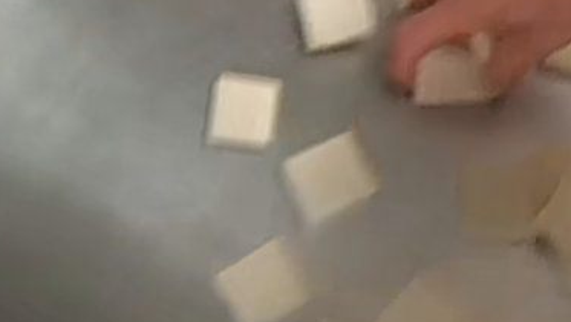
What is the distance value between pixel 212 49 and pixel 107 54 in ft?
0.220

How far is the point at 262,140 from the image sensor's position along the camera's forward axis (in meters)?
0.585

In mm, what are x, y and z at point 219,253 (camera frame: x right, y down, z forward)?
(-41, 58, 588)

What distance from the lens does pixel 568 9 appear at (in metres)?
0.516

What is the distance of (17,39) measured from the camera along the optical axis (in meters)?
0.618

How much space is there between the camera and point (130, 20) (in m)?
0.623

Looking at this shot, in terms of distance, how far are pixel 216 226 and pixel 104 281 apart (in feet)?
0.252

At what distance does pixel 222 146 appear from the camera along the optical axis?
0.593 meters

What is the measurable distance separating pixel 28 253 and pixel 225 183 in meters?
0.128

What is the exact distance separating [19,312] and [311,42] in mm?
245

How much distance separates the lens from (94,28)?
0.621m

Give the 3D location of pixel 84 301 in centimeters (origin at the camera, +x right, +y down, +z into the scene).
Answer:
(-12.3, 8.7, 58.7)

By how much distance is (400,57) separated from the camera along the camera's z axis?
22.22 inches

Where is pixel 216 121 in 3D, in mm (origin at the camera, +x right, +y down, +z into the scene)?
(-43, -25, 593)

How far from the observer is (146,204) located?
60.1cm

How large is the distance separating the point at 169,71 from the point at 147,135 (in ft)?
0.145

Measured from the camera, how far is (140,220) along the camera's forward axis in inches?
23.64

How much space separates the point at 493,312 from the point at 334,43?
19.6 centimetres
